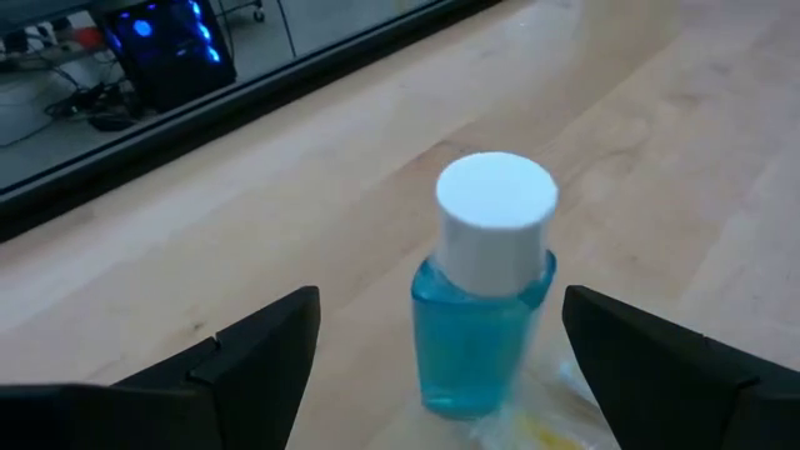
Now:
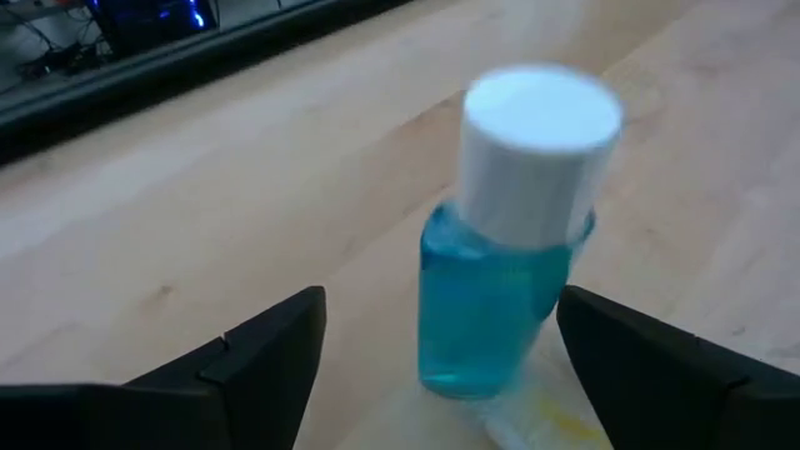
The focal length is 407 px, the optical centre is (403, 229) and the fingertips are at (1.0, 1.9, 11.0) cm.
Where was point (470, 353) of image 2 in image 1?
[459, 379]
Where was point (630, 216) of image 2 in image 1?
[613, 245]
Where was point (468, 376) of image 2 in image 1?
[463, 400]
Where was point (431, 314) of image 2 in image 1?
[423, 347]
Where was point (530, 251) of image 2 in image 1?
[500, 298]
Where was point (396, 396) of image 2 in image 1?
[400, 416]
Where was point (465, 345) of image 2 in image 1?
[454, 372]
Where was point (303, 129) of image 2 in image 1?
[314, 173]
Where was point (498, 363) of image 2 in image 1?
[488, 387]
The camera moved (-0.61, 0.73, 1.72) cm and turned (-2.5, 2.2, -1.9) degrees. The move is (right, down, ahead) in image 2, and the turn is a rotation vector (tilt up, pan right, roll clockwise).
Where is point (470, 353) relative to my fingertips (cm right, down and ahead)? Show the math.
In image 1: (459, 379)
Lens distortion: small
Without the rotation = (459, 379) rotated by (2.5, -2.2, 1.9) degrees = (438, 360)
Parallax in x = 438 − 470 = -32 px
Pixels from centre = 438 − 403 = 35 px
Depth = (focal length × move right − pixels from centre × move ahead) / parallax = (407 × (-0.61) − 35 × 1.72) / (-32) = (-248.27 − 60.2) / (-32) = -308.47 / (-32) = 9.6 cm
Right of the camera = (x − centre x) × depth / focal length = (470 − 403) × 9.6 / 407 = 1.6 cm
Down from the camera = (y − centre y) × depth / focal length = (353 − 229) × 9.6 / 407 = 2.9 cm
From the fingertips = (right, down, depth) − fingertips = (1.6, 2.9, 9.6) − (1.0, 1.9, 11.0) = (0.6, 1.0, -1.4) cm
Would the fingertips close on that exact spot? yes
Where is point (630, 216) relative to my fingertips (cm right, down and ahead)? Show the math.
In image 1: (613, 245)
Lens distortion: small
Without the rotation = (613, 245) rotated by (2.5, -2.2, 1.9) degrees = (593, 234)
Parallax in x = 593 − 630 = -37 px
Pixels from centre = 593 − 403 = 190 px
Depth = (focal length × move right − pixels from centre × move ahead) / parallax = (407 × (-0.61) − 190 × 1.72) / (-37) = (-248.27 − 326.8) / (-37) = -575.07 / (-37) = 15.5 cm
Right of the camera = (x − centre x) × depth / focal length = (630 − 403) × 15.5 / 407 = 8.6 cm
Down from the camera = (y − centre y) × depth / focal length = (216 − 229) × 15.5 / 407 = -0.5 cm
From the fingertips = (right, down, depth) − fingertips = (8.6, -0.5, 15.5) − (1.0, 1.9, 11.0) = (7.6, -2.4, 4.5) cm
Would the fingertips close on that exact spot? no
